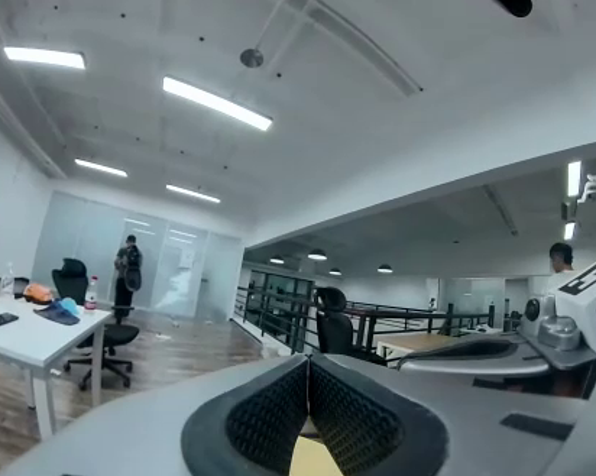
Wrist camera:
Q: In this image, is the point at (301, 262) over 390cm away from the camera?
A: Yes.
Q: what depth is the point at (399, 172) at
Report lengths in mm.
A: Around 2094mm.
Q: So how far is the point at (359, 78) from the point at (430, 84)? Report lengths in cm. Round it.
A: Around 85cm.
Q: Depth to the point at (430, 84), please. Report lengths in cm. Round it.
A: Around 192cm.
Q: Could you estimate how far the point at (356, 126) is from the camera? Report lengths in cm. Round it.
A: Around 297cm.
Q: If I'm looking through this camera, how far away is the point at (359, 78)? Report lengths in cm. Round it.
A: Around 232cm.
